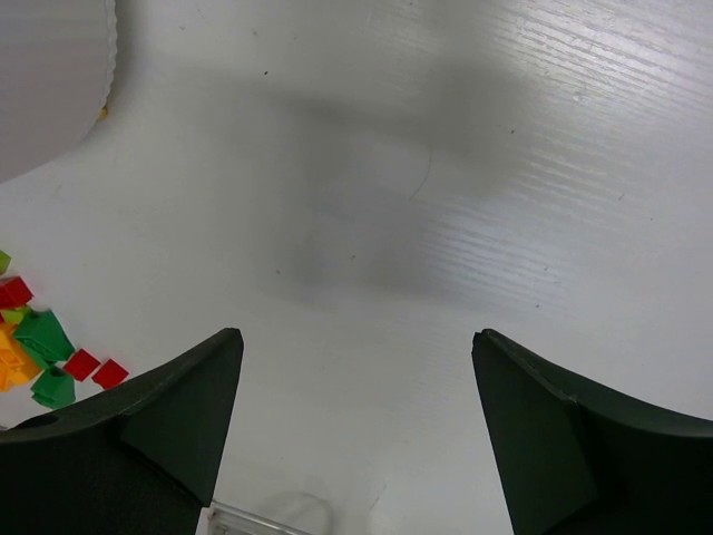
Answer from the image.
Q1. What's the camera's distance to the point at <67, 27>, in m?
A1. About 0.139 meters from the camera.

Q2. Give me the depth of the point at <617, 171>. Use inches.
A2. It's 6.7 inches away.

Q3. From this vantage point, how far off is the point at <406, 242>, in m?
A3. Roughly 0.203 meters from the viewpoint.

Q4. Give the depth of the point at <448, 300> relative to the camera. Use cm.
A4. Close to 21.5 centimeters.

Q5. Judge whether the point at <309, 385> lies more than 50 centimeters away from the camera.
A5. no

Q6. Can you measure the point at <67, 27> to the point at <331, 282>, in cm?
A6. Somewhere around 14.2 centimeters.

